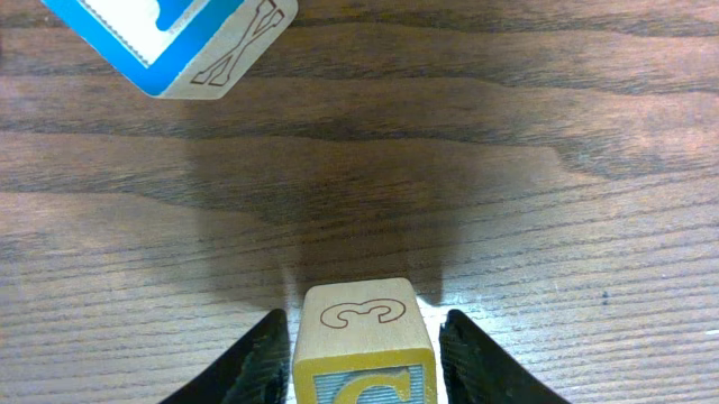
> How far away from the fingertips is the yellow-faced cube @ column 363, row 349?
2.1 centimeters
